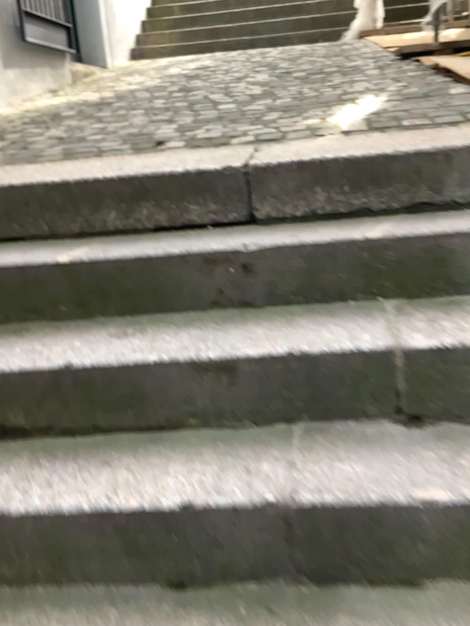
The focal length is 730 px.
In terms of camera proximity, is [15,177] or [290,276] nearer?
[290,276]

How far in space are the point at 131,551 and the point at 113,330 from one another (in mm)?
602

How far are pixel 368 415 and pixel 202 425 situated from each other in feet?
1.17

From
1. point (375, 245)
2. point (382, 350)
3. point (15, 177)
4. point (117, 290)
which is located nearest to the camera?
point (382, 350)

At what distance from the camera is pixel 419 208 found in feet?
6.28

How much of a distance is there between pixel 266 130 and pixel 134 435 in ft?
4.56

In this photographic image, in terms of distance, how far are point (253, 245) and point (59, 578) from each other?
84 cm

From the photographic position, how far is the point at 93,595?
1.40 meters

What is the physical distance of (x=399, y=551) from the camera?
1266 millimetres

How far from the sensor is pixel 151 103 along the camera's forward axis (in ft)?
11.4

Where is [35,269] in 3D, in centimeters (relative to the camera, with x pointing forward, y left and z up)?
(187, 50, 11)

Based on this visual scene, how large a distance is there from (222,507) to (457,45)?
3.19 metres

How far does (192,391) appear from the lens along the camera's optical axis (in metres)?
1.56

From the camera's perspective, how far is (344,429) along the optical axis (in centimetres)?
152

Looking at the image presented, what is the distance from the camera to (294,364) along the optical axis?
152 centimetres

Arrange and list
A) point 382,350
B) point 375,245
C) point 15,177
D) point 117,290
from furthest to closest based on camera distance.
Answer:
point 15,177, point 117,290, point 375,245, point 382,350

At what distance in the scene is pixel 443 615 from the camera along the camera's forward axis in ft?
4.04

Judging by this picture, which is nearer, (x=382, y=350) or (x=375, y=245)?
(x=382, y=350)

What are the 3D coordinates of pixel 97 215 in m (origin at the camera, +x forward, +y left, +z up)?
(2.05, 0.39, 0.27)

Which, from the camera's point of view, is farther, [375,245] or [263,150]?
[263,150]

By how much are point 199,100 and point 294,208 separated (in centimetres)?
166

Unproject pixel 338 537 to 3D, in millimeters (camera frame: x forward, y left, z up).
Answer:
(1274, -177, -384)

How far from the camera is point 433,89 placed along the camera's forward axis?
310cm
